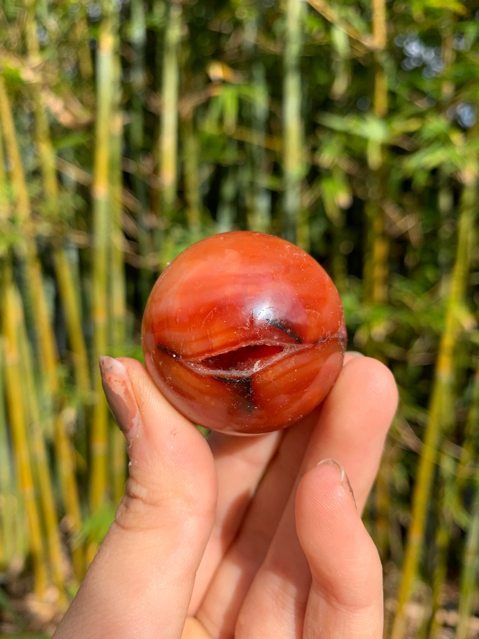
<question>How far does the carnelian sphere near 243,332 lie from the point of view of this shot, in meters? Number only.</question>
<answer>0.146</answer>
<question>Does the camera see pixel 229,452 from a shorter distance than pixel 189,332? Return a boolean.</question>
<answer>False</answer>
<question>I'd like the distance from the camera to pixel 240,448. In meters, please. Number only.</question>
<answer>0.186</answer>
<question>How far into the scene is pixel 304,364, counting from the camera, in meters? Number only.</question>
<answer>0.150</answer>
